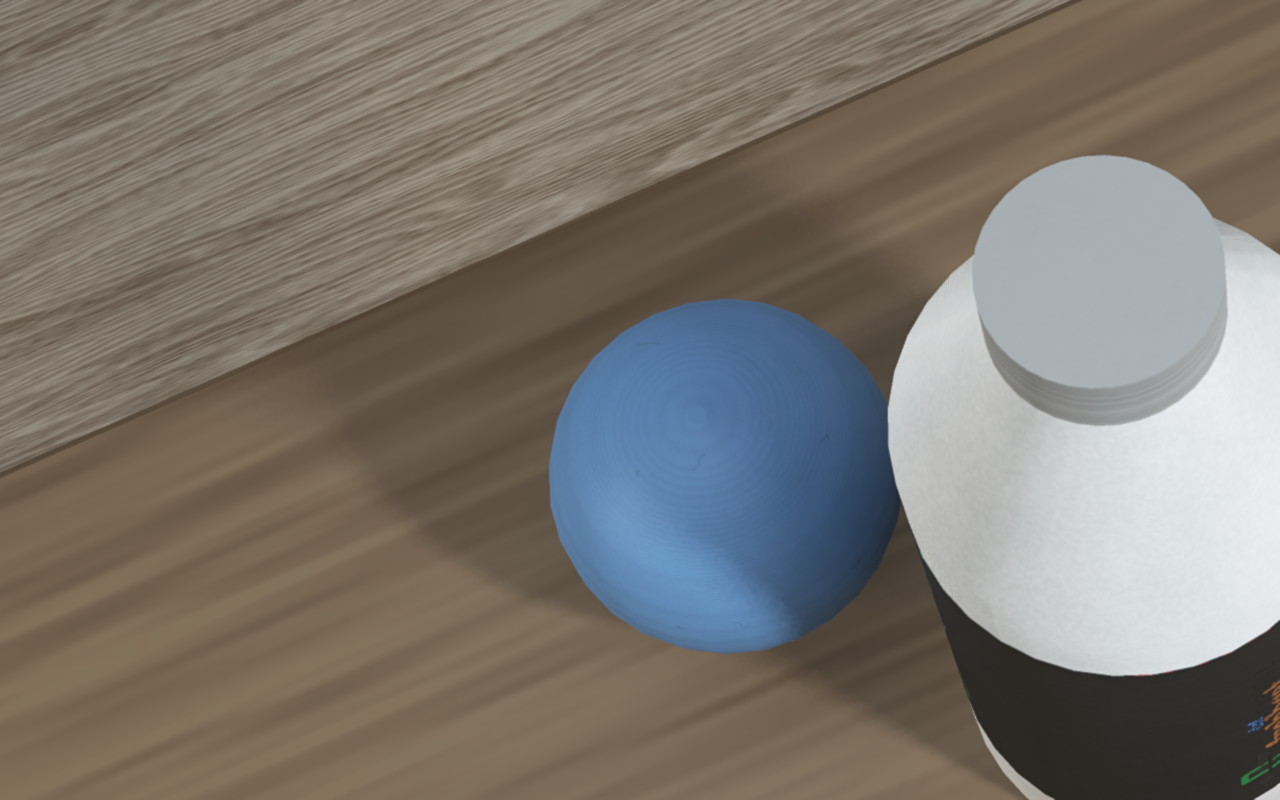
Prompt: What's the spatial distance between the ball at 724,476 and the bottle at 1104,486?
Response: 4 inches

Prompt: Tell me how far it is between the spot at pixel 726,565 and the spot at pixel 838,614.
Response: 2 inches

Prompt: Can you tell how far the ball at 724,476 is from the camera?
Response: 21 inches

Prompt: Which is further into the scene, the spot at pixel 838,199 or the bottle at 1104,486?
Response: The spot at pixel 838,199

